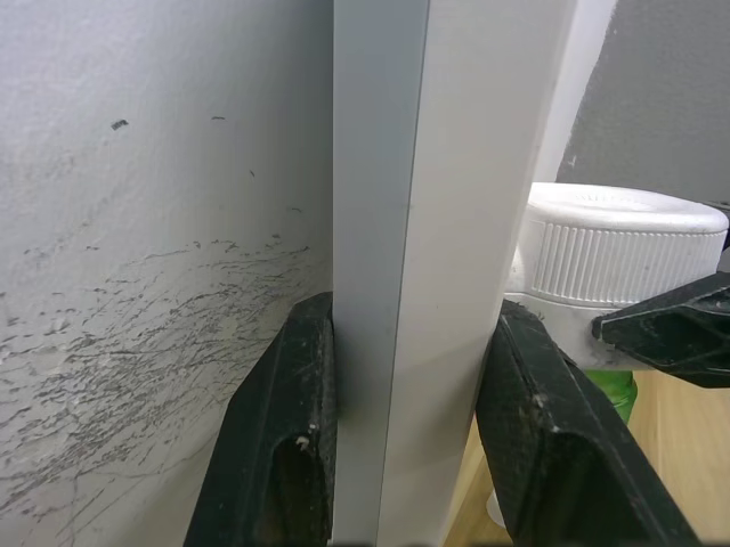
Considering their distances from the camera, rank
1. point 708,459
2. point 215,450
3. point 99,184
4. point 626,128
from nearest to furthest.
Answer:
point 215,450 → point 99,184 → point 708,459 → point 626,128

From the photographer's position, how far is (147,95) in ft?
0.281

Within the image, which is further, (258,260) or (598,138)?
(598,138)

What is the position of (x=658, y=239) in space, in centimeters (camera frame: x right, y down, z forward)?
(6.8, -0.7, 10.2)

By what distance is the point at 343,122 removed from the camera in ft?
0.209

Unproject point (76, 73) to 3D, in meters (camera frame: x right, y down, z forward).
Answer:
(-0.047, -0.032, 0.073)

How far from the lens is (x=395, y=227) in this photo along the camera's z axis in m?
0.065

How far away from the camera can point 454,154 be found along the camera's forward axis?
0.061 metres

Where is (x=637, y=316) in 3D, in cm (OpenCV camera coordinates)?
(6.4, 1.1, 10.3)

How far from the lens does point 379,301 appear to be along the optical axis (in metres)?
0.071

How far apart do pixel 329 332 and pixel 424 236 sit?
2.5 centimetres

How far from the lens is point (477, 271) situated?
0.068 m

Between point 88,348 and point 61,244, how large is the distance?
2.5cm

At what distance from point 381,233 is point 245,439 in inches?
1.36

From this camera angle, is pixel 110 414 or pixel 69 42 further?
pixel 110 414

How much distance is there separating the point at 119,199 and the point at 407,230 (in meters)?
0.059

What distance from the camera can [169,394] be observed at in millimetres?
121

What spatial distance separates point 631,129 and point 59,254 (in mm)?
641

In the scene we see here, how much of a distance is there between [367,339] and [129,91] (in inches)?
2.46

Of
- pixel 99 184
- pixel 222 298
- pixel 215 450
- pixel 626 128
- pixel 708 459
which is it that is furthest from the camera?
pixel 626 128

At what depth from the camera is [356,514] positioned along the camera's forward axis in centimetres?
9.6

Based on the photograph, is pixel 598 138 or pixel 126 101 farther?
pixel 598 138

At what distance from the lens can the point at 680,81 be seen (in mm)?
517
